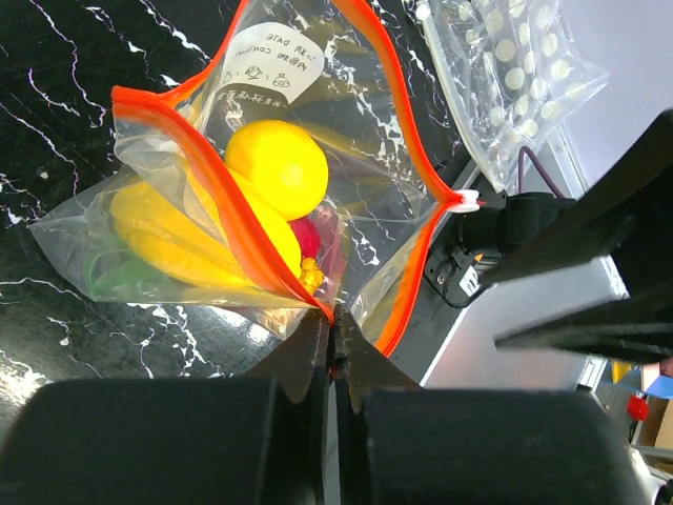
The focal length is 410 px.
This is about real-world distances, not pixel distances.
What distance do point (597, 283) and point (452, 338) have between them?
0.441m

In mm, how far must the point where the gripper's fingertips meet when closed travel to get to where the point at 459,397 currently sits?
116

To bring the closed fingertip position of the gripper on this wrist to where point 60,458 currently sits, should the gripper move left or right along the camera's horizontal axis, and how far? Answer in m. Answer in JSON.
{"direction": "left", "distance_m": 0.019}

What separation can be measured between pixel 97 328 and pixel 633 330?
35.5 centimetres

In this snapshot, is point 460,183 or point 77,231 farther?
point 460,183

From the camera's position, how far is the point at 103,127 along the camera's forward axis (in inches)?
12.54

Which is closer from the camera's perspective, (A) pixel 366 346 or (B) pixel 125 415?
(B) pixel 125 415

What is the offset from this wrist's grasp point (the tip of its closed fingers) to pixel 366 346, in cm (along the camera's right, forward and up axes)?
(0.9, -5.1, -0.2)

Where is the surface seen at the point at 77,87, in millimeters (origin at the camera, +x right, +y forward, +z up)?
(-198, 307, 128)

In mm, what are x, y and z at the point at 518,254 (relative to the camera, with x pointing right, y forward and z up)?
(99, 223, 1)

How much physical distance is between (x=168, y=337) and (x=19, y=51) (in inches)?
9.41

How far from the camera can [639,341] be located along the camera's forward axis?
194mm

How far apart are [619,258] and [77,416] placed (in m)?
0.265

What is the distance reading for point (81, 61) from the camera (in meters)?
0.308

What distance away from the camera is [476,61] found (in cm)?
54.9

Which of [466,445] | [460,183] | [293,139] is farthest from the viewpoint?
[460,183]

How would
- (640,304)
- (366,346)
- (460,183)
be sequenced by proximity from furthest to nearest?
(460,183)
(640,304)
(366,346)

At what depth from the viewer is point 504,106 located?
1.943 ft

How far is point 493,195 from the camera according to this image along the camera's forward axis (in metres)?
0.591

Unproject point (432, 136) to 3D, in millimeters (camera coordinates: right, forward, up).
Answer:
(122, 528, 155)

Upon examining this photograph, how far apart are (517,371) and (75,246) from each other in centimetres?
64.1

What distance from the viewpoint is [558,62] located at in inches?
23.49

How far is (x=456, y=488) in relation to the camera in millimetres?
30

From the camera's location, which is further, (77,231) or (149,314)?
(149,314)

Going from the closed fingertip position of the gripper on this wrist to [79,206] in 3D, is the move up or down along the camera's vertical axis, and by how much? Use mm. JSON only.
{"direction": "up", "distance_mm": 57}

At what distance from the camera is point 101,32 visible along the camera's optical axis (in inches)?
12.37
